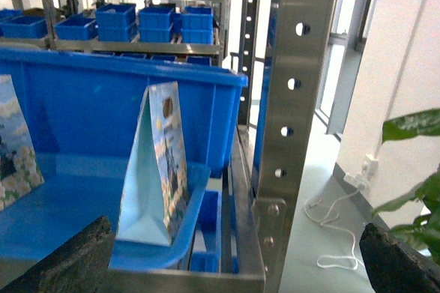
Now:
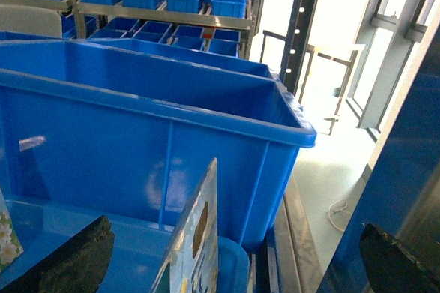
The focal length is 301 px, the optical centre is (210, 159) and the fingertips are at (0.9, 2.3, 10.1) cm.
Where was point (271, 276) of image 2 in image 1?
[229, 185]
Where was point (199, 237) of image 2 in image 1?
[167, 111]
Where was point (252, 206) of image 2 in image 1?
[210, 137]
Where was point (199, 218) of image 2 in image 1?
[165, 98]
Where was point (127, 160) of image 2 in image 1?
[116, 112]
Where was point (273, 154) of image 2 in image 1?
[221, 96]
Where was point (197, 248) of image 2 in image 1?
[167, 115]
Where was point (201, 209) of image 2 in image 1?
[166, 96]
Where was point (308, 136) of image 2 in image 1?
[242, 78]
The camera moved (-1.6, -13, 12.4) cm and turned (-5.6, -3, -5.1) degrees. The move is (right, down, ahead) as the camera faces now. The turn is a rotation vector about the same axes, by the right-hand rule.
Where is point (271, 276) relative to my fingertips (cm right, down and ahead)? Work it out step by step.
Match in image 1: (229, 185)
Lens distortion: small
Without the rotation = (229, 185) rotated by (5.6, 3, 5.1) degrees = (244, 158)
Parallax in y = 158 − 276 = -118 px
Pixels from centre = 158 − 159 = -1 px
Depth = (focal length × move down − pixels from centre × move ahead) ÷ parallax = (301 × (-13) − (-1) × 12.4) ÷ (-118) = (-3913 − (-12.4)) ÷ (-118) = -3900.6 ÷ (-118) = 33.1 cm
Right of the camera = (x − centre x) × depth ÷ focal length = (271 − 210) × 33.1 ÷ 301 = 6.7 cm
Down from the camera = (y − centre y) × depth ÷ focal length = (276 − 159) × 33.1 ÷ 301 = 12.9 cm
Offset = (right, down, depth) − fingertips = (6.7, 12.9, 33.1) − (0.9, 2.3, 10.1) = (5.8, 10.6, 23.0) cm
Is that point where the fingertips would close? no
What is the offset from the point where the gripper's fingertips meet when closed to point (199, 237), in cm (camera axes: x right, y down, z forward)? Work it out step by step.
Match in image 1: (167, 111)
Lens distortion: small
Without the rotation = (167, 111) rotated by (5.6, 3, 5.1) degrees = (188, 78)
Parallax in y = 78 − 237 = -159 px
Pixels from centre = 78 − 159 = -81 px
Depth = (focal length × move down − pixels from centre × move ahead) ÷ parallax = (301 × (-13) − (-81) × 12.4) ÷ (-159) = (-3913 − (-1004.4)) ÷ (-159) = -2908.6 ÷ (-159) = 18.3 cm
Right of the camera = (x − centre x) × depth ÷ focal length = (199 − 210) × 18.3 ÷ 301 = -0.7 cm
Down from the camera = (y − centre y) × depth ÷ focal length = (237 − 159) × 18.3 ÷ 301 = 4.7 cm
Offset = (right, down, depth) − fingertips = (-0.7, 4.7, 18.3) − (0.9, 2.3, 10.1) = (-1.6, 2.4, 8.2) cm
Is that point where the fingertips would close? no
